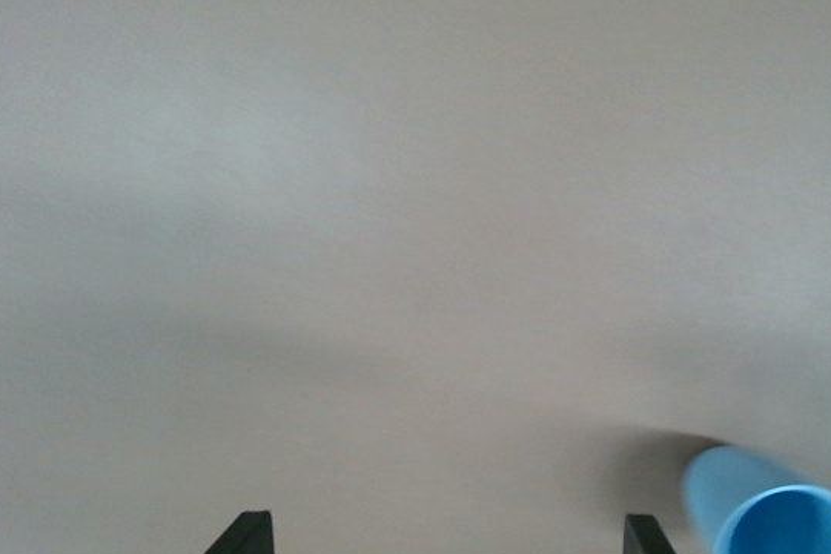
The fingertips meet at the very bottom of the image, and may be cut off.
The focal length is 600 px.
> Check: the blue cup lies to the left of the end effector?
No
